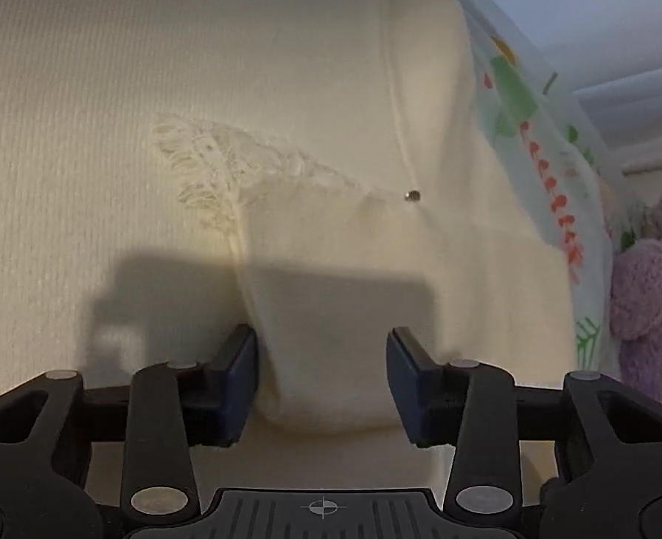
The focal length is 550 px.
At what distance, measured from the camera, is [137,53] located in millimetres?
145

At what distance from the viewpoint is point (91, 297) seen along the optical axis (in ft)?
0.420

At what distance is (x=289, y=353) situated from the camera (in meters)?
0.154

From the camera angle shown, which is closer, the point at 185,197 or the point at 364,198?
the point at 185,197

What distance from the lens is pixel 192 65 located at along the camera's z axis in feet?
0.526

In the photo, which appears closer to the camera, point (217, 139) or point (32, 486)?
point (32, 486)

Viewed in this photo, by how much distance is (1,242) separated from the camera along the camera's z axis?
111 millimetres

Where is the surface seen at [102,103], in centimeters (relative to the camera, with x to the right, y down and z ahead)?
(-6.2, -4.4, 13.6)

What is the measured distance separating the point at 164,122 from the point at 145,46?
0.025m

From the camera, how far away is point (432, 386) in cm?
11.0

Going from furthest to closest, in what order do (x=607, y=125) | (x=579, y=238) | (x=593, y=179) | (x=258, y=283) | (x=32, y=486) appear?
(x=607, y=125) → (x=593, y=179) → (x=579, y=238) → (x=258, y=283) → (x=32, y=486)

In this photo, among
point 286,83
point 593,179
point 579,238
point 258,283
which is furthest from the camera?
point 593,179

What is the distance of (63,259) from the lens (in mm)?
124

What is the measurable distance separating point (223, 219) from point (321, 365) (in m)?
0.051

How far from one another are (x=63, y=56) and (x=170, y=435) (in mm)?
105

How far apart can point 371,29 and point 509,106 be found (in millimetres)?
171

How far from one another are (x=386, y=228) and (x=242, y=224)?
6.3 cm

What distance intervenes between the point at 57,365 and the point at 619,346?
1.774ft

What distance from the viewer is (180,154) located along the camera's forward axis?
15.1 cm

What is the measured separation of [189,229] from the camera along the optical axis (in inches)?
6.03

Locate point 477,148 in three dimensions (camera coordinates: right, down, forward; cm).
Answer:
(8.1, -6.6, 29.2)

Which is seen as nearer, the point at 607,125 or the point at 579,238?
the point at 579,238

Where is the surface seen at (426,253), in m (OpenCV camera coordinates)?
(0.037, -0.006, 0.213)
